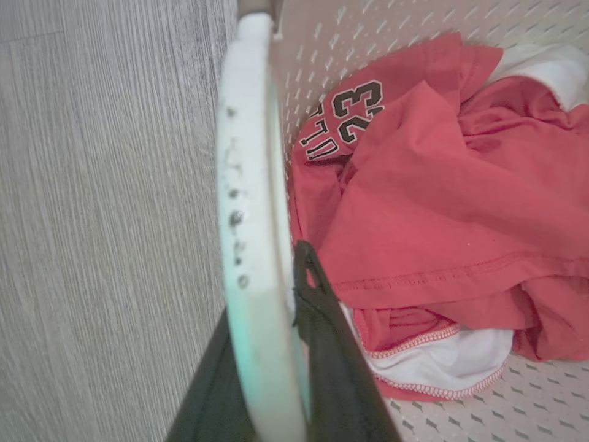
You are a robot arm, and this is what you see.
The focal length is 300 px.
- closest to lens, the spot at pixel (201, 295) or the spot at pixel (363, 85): spot at pixel (363, 85)
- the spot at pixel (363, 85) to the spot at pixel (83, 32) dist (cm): 20.7
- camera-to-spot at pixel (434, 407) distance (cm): 16.6
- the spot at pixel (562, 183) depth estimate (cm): 16.3
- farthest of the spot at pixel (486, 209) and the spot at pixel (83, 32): spot at pixel (83, 32)
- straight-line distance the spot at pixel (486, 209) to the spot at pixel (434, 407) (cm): 11.3
